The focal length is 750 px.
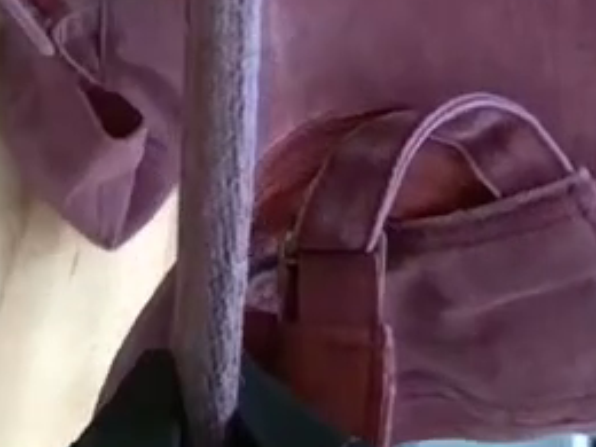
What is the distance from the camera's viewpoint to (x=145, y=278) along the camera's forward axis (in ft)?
1.493

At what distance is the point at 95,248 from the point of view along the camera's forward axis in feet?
1.404

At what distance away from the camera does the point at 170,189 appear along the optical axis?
445mm

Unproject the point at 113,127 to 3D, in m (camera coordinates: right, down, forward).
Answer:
(-0.091, -0.048, 0.361)

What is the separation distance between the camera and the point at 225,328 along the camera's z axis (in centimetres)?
8.9

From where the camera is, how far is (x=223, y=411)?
0.087m

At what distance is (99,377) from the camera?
422 millimetres

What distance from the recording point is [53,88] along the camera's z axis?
34.3cm

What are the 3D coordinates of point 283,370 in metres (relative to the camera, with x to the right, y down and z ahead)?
(-0.003, 0.025, 0.130)

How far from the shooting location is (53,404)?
397mm

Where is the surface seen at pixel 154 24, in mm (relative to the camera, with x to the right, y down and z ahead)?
(-84, -116, 433)

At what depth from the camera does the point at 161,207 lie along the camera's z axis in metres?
0.438
